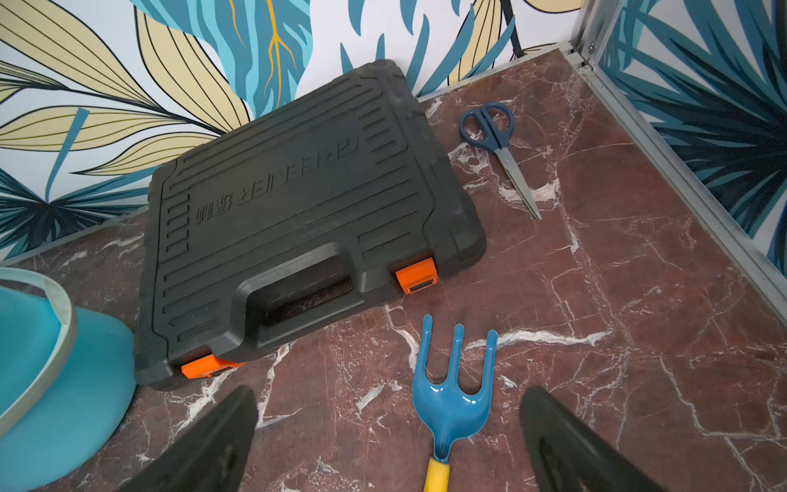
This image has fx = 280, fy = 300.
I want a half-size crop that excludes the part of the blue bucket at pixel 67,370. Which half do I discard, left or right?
left
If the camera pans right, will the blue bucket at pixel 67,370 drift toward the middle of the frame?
no
